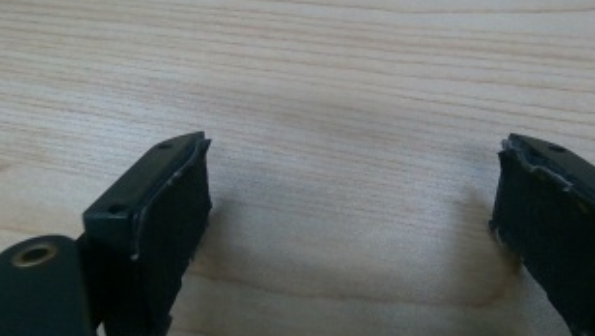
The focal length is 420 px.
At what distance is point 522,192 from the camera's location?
0.081 m

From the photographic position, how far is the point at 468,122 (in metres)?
0.118

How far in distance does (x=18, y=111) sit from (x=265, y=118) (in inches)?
2.85

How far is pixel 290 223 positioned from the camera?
4.22 inches

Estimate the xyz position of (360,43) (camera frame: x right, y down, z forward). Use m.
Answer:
(0.020, -0.040, 0.131)

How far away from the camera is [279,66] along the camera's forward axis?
12.8cm

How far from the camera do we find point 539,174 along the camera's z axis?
0.076 m

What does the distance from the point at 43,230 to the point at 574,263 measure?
117 mm

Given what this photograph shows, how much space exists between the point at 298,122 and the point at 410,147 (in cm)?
3.2

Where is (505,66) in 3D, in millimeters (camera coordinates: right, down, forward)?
(64, -31, 125)

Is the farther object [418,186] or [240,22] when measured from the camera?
[240,22]

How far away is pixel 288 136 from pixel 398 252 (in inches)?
1.68

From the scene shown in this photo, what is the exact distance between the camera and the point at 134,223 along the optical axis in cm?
6.2

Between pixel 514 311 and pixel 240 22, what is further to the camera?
pixel 240 22

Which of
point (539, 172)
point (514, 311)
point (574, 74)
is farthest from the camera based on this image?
point (574, 74)

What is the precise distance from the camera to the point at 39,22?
0.138 m

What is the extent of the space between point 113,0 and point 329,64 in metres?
0.078

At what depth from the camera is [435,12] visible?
0.135 metres

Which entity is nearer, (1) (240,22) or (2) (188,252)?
(2) (188,252)

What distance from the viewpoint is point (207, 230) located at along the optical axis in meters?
0.107

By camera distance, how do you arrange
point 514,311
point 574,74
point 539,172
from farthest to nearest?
point 574,74 → point 514,311 → point 539,172

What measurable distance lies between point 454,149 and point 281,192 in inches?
1.93

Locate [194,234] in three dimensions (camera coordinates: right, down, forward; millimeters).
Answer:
(-20, 13, 84)
